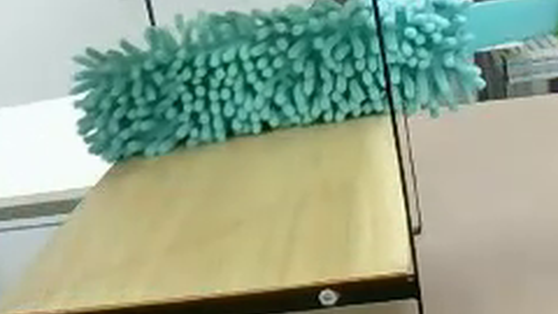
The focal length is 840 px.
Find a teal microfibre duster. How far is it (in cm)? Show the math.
Pixel: (217, 77)
Edge pixels: (76, 91), (472, 31)
Apparent span = √((472 - 76)² + (91 - 31)²) = 401 px
True span ≈ 27.7 cm
Distance from the camera = focal length × true span / apparent span = 840 × 27.7 / 401 = 58.0 cm
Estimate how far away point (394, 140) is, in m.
0.511
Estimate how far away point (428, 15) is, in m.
0.545
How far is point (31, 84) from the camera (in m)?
2.468
